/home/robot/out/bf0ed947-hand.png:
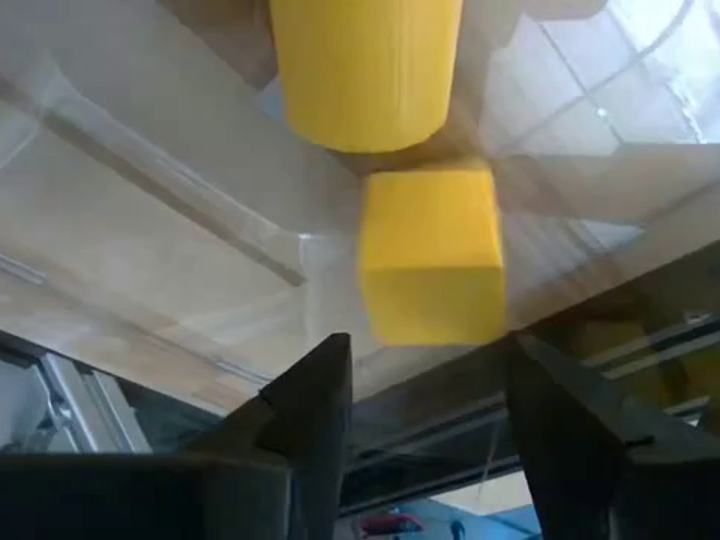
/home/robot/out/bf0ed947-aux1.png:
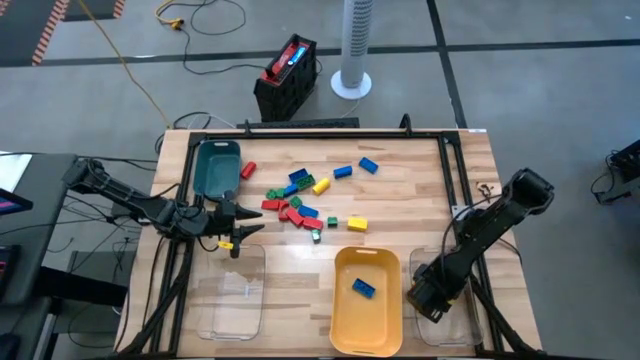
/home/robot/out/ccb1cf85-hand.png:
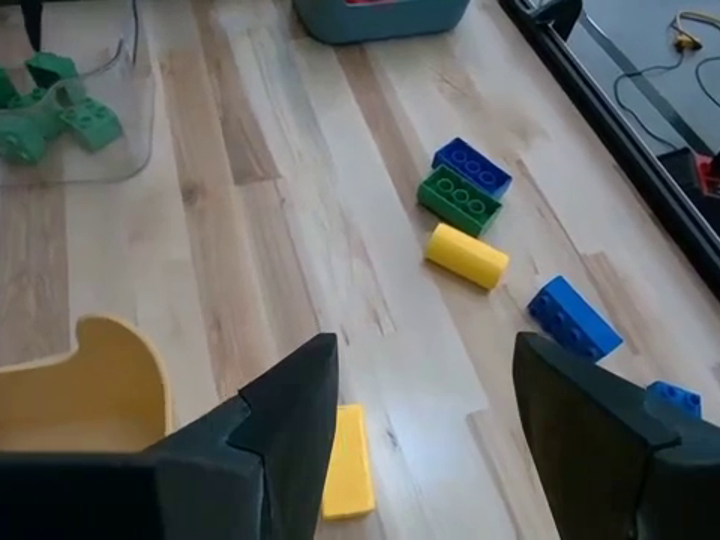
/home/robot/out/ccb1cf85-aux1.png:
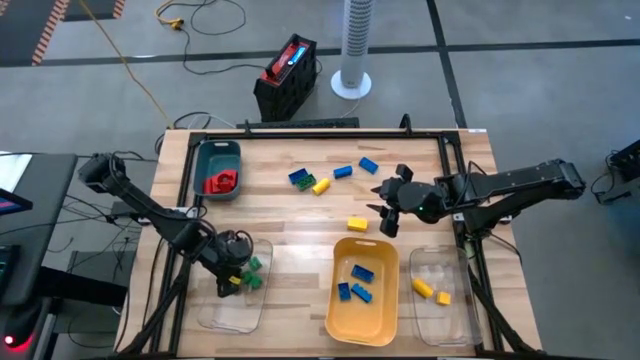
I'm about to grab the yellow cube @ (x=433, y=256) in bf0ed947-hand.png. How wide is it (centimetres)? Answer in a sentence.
My estimate is 3.0 cm.

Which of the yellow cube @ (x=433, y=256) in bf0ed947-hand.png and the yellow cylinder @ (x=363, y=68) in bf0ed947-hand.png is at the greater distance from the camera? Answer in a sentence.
The yellow cube lies farther out.

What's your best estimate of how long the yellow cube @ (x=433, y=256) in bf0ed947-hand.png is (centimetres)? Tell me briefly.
Best guess, 4.3 cm.

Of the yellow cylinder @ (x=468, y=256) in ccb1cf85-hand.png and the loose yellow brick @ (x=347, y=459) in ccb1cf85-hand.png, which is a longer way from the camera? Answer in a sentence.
I'd go with the yellow cylinder.

